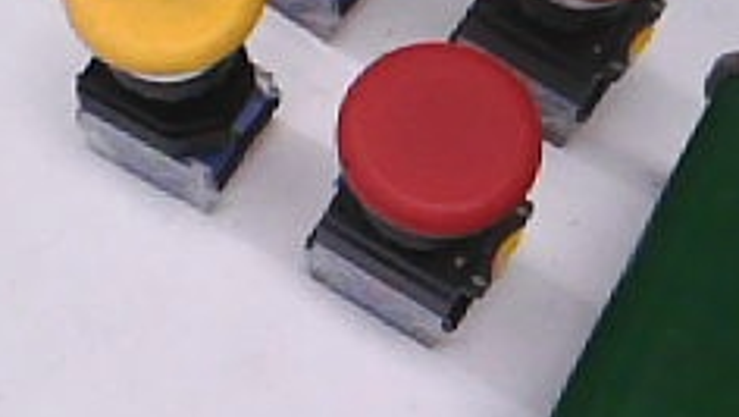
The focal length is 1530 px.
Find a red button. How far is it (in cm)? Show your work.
Location: (439, 123)
Edge pixels: (339, 141), (540, 141)
Size in the image = 540 − 339 = 201 px
Physical size ≈ 3.7 cm
Distance from the camera = focal length × physical size ÷ size in the image = 1530 × 3.7 ÷ 201 = 28.2 cm
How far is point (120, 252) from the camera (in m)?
0.34
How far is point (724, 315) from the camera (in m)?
0.28
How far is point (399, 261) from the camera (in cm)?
30.9
